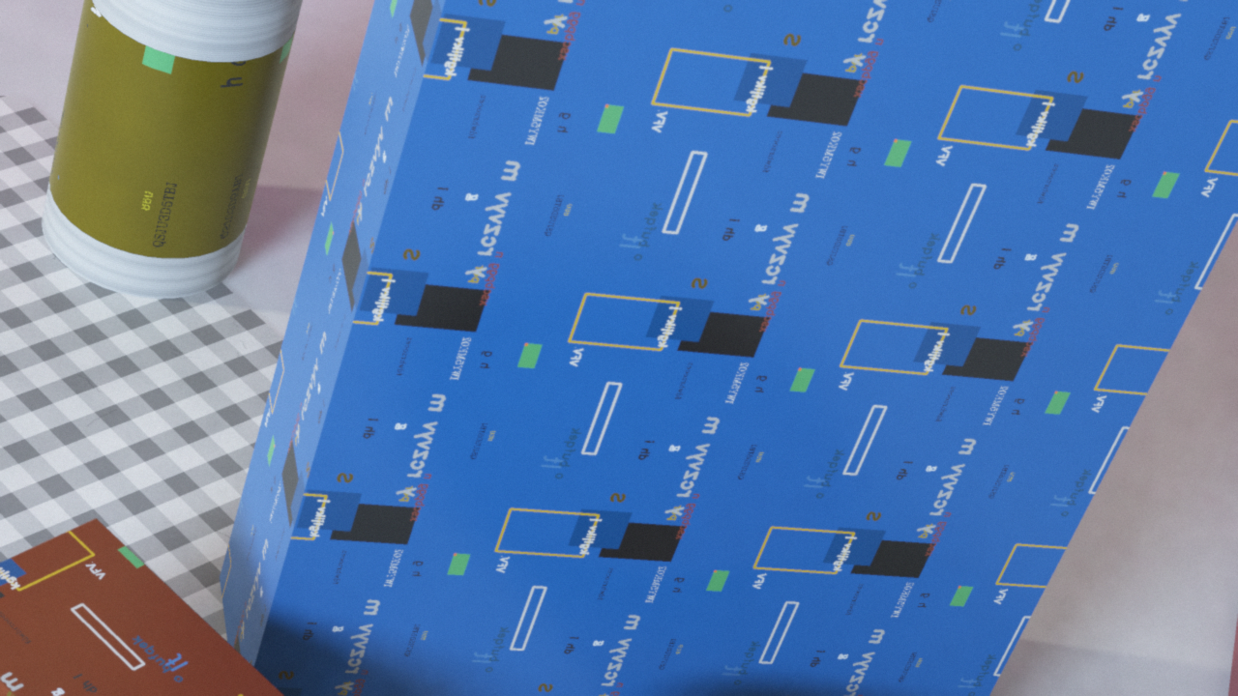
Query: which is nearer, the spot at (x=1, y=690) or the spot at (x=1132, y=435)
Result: the spot at (x=1, y=690)
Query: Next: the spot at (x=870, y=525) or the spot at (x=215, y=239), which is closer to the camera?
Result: the spot at (x=870, y=525)
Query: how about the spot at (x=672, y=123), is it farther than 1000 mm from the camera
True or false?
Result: false
